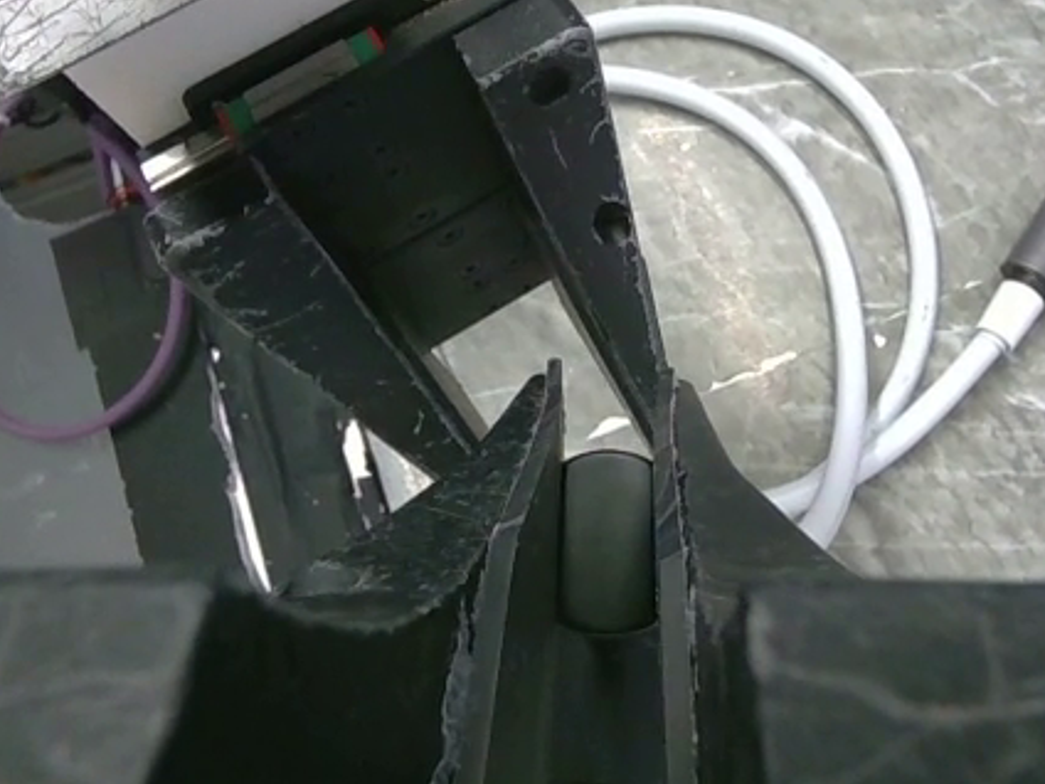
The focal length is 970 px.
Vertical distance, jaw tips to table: 0.329 meters
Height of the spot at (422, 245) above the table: 0.284 meters
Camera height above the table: 0.477 meters
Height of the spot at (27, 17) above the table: 0.385 meters
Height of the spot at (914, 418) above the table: 0.017 meters
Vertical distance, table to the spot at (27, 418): 0.000 meters
